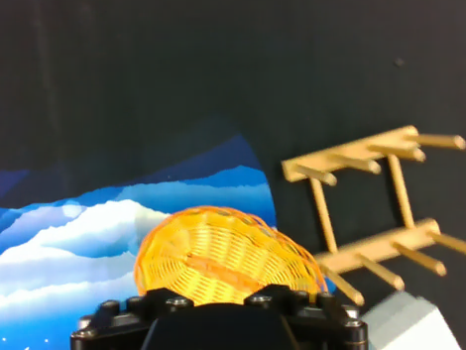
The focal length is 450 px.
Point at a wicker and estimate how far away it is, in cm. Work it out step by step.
Location: (212, 255)
Edges: (137, 257), (308, 252)
Apparent size = sqrt((308 - 137)^2 + (257 - 252)^2) = 171 px
Actual size ≈ 18.2 cm
Depth = focal length * actual size / apparent size = 450 * 18.2 / 171 = 47.9 cm
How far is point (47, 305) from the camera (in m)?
0.480
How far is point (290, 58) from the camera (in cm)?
49.6
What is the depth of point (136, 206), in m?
0.485
